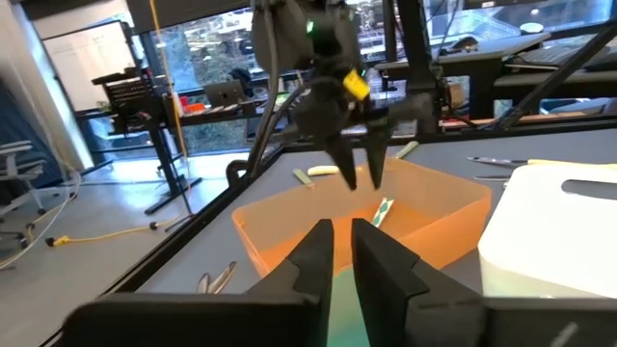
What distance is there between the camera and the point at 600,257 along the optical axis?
232 millimetres

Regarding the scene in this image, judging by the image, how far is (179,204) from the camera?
2947mm

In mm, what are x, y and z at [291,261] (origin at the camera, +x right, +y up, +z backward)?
(-5, -20, -73)

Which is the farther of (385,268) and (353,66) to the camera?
(353,66)

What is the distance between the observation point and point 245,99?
2.516m

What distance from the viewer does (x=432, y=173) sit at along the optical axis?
40.7 cm

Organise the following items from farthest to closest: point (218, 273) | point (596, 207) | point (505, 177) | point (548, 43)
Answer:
point (548, 43) → point (505, 177) → point (218, 273) → point (596, 207)

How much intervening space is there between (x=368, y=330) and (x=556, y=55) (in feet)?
3.990

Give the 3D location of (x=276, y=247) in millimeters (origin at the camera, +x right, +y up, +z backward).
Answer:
(-48, -96, -425)

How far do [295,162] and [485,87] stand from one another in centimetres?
67.1

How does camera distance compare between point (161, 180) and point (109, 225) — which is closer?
point (109, 225)

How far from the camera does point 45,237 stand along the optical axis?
9.050 feet

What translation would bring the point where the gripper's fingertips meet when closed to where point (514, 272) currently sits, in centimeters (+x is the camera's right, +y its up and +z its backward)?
(13.0, -4.7, -10.3)

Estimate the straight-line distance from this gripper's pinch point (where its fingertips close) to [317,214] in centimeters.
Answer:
34.0

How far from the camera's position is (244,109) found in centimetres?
223.8

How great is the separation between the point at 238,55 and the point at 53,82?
8.149 ft

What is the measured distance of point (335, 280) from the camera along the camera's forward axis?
253 millimetres

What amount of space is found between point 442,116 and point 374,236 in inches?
28.11

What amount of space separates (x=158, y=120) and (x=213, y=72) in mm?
1484

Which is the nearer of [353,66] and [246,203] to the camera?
[353,66]

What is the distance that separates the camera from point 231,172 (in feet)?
2.309

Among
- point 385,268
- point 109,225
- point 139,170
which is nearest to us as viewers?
point 385,268

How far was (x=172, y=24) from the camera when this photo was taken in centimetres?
352.8

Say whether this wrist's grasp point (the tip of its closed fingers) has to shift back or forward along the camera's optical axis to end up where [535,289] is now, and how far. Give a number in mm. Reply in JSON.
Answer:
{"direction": "forward", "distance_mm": 97}

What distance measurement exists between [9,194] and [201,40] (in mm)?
2644

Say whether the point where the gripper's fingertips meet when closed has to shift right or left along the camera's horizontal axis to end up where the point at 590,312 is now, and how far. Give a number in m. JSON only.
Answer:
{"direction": "right", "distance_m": 0.022}

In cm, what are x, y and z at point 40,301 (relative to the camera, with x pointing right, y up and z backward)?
(-165.1, -75.6, -188.0)
